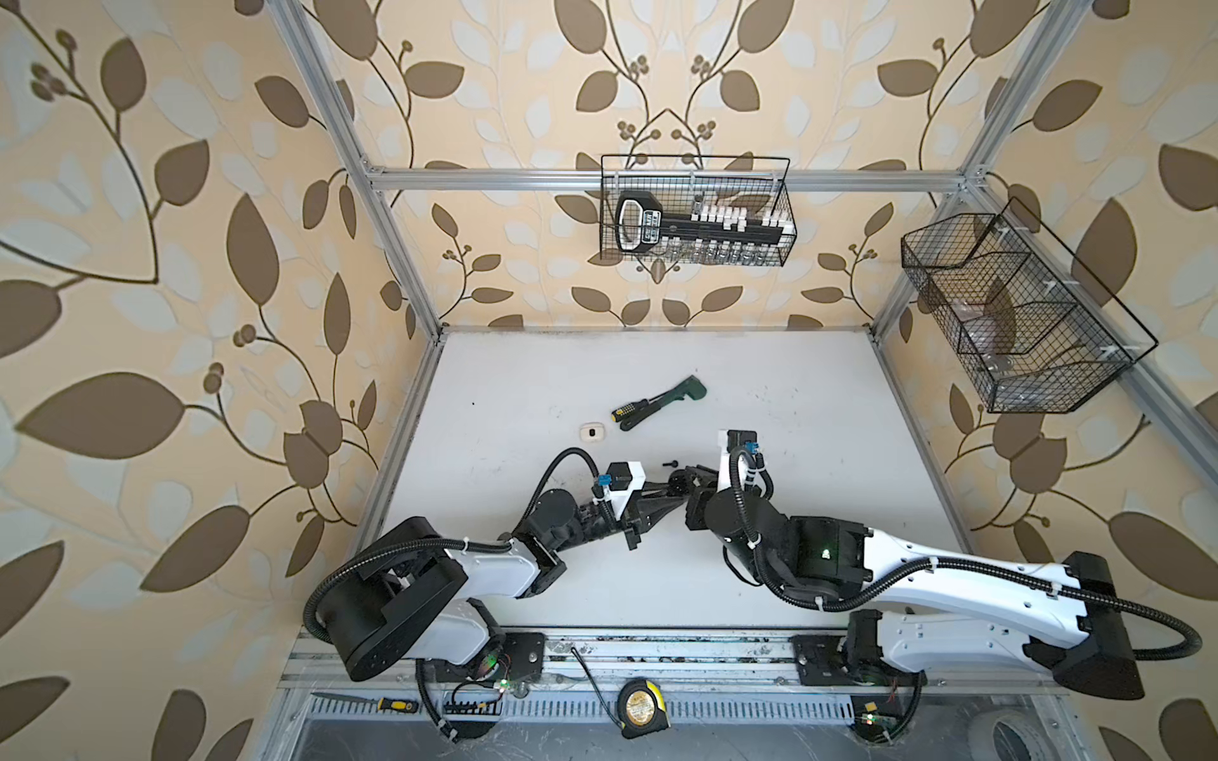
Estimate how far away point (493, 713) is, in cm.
73.3
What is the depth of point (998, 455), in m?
0.875
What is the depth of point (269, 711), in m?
0.713
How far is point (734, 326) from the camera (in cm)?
124.8
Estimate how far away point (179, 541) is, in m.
0.571
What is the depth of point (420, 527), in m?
0.495
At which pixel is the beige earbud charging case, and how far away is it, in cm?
(589, 432), 100.3 cm
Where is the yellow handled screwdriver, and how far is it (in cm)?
(384, 703), 70.5 cm
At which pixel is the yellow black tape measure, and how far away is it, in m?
(641, 710), 0.682 m
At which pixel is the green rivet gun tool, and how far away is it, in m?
(629, 415), 1.038 m
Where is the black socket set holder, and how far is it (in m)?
(642, 224), 0.849 m
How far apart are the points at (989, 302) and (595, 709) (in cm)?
95.5
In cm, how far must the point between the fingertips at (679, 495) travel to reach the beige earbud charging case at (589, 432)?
32.8
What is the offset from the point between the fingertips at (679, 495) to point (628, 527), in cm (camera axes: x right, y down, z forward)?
-8.0, 3.3, -5.4
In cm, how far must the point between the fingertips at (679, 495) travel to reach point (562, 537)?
19.2
